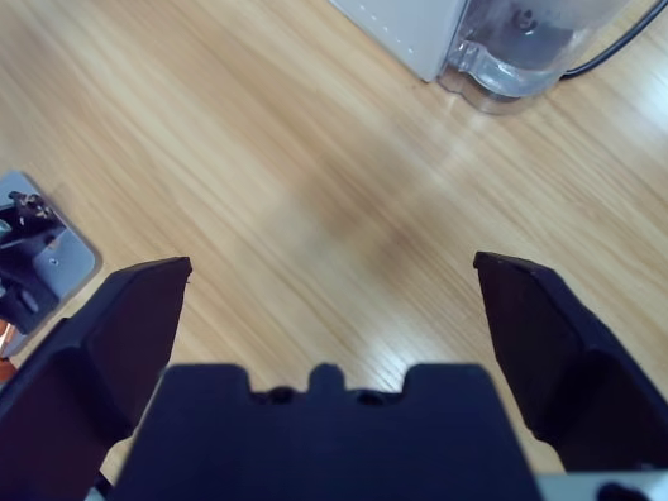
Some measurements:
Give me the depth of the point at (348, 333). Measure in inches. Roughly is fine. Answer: 11 inches.
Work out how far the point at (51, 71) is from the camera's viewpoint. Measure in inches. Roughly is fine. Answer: 12 inches.
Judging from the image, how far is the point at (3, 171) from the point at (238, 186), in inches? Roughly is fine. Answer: 8 inches.
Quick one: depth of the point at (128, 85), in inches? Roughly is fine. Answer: 12 inches.
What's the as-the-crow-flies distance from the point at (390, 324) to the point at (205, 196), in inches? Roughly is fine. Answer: 7 inches.
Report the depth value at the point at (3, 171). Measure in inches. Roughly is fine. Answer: 12 inches.
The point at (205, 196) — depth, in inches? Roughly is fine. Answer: 12 inches.
